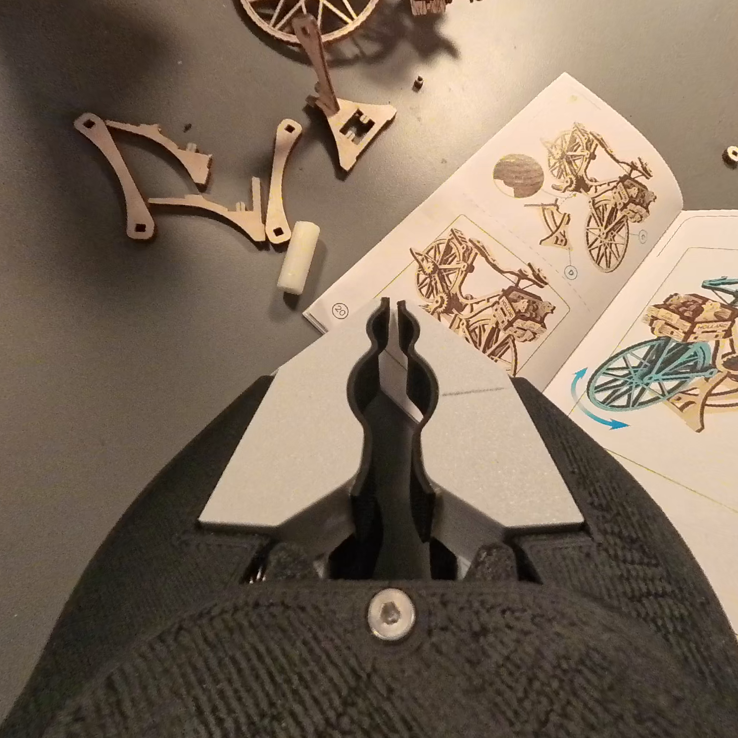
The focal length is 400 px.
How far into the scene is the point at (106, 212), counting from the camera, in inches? approximately 5.9 inches
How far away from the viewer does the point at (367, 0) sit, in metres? approximately 0.174 metres
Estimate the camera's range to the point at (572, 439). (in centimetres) approximately 7.8 centimetres
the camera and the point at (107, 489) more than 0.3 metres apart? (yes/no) no
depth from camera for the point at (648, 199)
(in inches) approximately 6.7 inches
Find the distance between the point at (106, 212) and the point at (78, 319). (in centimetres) approximately 4.1 centimetres
